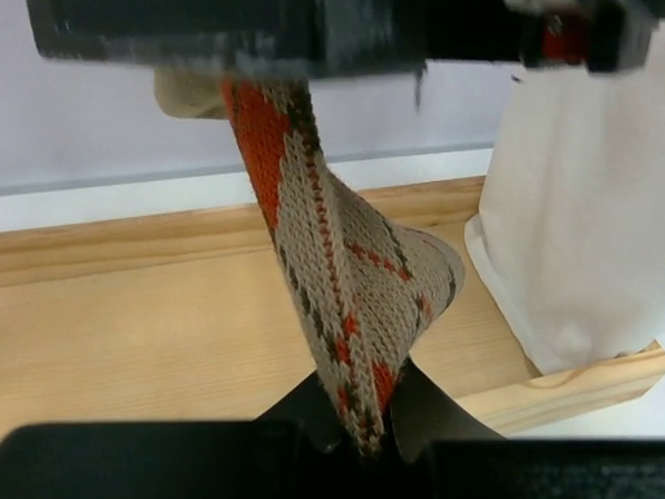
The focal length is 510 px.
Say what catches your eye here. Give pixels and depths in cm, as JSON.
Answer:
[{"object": "white bag-like garment", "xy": [620, 217], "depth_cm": 32.9}]

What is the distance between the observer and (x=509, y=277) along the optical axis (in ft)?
1.479

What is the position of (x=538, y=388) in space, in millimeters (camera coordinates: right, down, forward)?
(143, 96, 337)

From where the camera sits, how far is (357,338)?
7.7 centimetres

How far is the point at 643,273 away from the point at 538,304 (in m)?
0.113

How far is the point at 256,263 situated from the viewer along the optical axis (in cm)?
46.6

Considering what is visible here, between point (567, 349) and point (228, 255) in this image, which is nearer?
point (567, 349)

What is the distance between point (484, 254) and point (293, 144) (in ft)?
1.423

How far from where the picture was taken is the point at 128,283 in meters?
0.442

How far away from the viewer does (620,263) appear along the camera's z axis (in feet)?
1.083

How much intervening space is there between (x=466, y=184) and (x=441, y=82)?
0.162m

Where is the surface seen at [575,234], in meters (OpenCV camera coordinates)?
(0.183, -0.011, 0.370)

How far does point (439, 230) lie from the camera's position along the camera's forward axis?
0.509 meters

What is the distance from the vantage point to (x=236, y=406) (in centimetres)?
36.9

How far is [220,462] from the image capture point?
3.3cm

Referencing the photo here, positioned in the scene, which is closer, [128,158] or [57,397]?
[57,397]

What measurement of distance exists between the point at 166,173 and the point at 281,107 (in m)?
0.532
